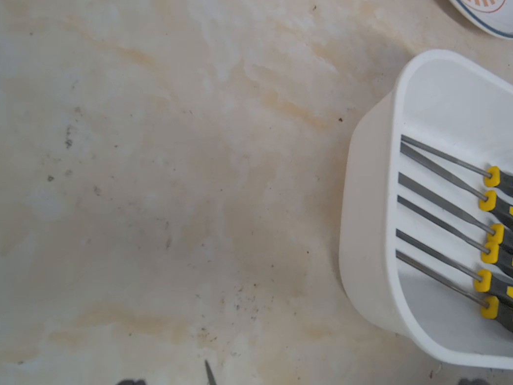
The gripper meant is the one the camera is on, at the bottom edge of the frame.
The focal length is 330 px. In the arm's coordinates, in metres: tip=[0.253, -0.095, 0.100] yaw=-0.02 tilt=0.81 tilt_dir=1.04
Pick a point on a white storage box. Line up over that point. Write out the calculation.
White storage box: pixel (449, 103)
Going straight down, the gripper lands at: (209, 332)
Error right in the picture ~ 0.153 m
Error up in the picture ~ 0.136 m
Picture right, in the arm's axes = (cos(yaw), sin(yaw)) = (cos(-0.02), sin(-0.02)) = (1.000, -0.020)
Picture up, in the arm's axes = (-sin(yaw), cos(yaw)) = (0.020, 1.000)
Move = error right * picture right + error up * picture up = 0.153 * (1.000, -0.020) + 0.136 * (0.020, 1.000) = (0.156, 0.133) m
New position = tip + move = (0.253, -0.095) + (0.156, 0.133) = (0.409, 0.038) m
Length of the move = sqrt(0.156**2 + 0.133**2) = 0.205 m
Lined up before the move (within 0.02 m)? 0.205 >= 0.02, so no
